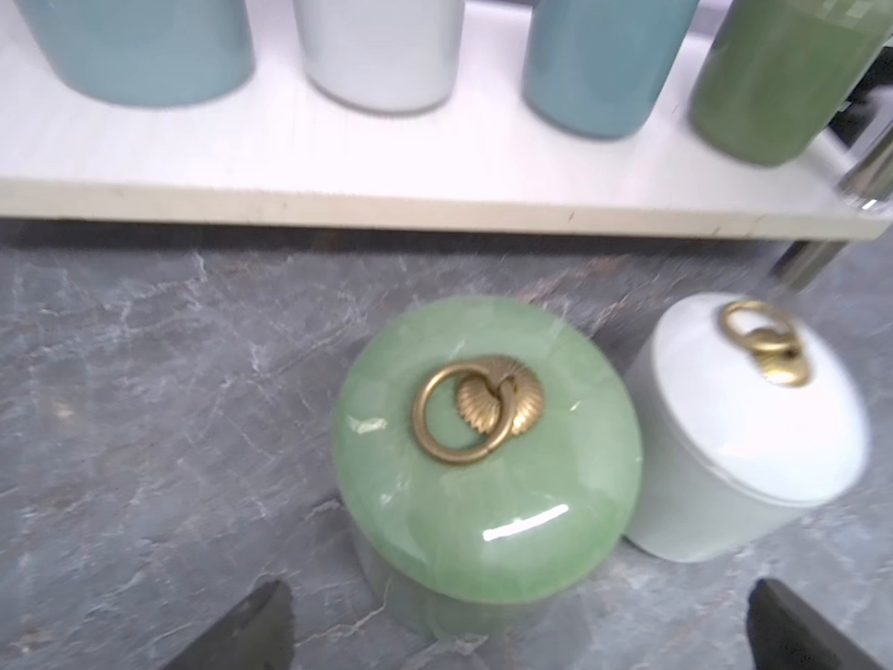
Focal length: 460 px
up or down in the cam view to aim at the tall green tea canister @ x=487, y=434
Up in the wrist-cam view.
Is the tall green tea canister @ x=487, y=434 left or right of the gripper, and by how much?
Estimate: 0.005 meters to the left.
Forward gap along the approach axis between gripper tips and the white canister @ x=744, y=391?
Looks like 0.056 meters.
